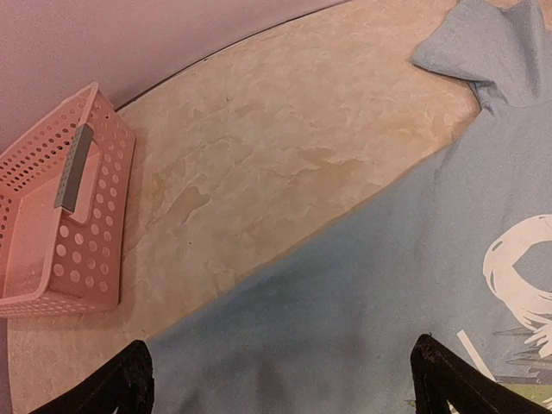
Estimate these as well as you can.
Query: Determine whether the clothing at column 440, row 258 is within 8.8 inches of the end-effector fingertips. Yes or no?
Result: Yes
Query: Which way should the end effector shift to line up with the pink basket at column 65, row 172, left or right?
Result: left
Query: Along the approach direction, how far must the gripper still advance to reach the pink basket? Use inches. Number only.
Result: 4.8
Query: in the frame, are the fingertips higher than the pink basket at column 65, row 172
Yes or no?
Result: No
